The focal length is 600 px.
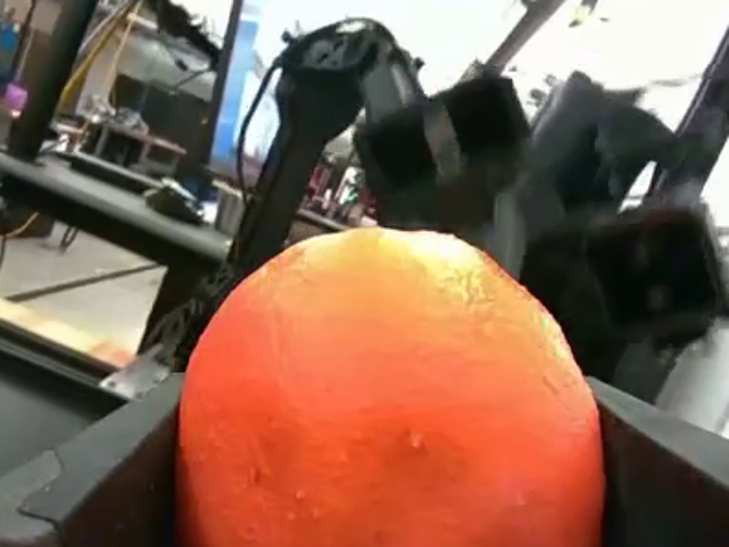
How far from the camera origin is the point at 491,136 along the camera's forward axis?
238 mm

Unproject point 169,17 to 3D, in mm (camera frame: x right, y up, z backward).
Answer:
(-357, 468, -1081)

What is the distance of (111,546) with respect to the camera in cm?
6.8

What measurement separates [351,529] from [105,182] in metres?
1.187

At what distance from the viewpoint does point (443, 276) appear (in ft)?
0.283

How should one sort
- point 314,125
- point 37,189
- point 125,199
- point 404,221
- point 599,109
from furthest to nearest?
1. point 125,199
2. point 37,189
3. point 314,125
4. point 599,109
5. point 404,221

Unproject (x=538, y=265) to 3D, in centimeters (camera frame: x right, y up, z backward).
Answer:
(7.0, 0.3, -24.6)

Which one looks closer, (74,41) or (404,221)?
(404,221)

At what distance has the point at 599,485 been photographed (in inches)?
3.35

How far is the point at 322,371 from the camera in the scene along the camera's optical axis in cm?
7.7

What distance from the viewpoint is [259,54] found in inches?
36.69

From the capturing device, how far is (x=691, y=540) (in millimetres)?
72

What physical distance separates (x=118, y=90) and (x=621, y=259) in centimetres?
543.3

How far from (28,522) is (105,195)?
1.046 meters

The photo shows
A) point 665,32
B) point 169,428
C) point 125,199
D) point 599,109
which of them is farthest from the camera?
point 665,32

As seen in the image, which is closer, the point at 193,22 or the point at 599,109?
the point at 599,109

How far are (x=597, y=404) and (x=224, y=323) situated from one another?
0.191 feet

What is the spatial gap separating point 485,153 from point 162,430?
18.5cm

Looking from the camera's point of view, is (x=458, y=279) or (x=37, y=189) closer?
(x=458, y=279)

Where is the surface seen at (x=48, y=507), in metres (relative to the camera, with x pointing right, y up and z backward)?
(-0.033, -0.024, -0.058)

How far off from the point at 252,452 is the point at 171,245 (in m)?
0.930

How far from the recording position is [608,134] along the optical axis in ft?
0.965

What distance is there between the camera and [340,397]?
76mm
